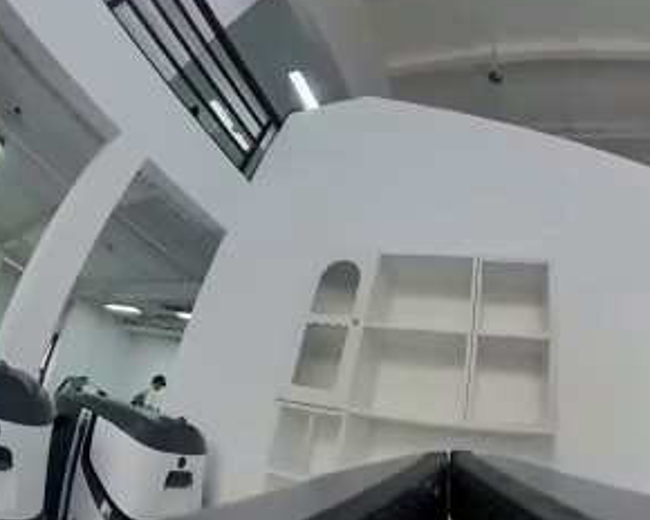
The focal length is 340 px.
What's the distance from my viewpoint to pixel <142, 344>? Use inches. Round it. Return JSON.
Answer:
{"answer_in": 246}
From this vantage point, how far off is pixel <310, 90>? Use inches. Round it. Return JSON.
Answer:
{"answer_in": 180}
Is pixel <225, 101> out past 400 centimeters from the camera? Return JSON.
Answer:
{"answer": false}
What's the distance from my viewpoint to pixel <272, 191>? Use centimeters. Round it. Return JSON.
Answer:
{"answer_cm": 259}
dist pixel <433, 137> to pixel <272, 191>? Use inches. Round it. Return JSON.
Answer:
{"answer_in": 48}
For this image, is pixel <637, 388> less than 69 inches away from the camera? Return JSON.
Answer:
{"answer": true}
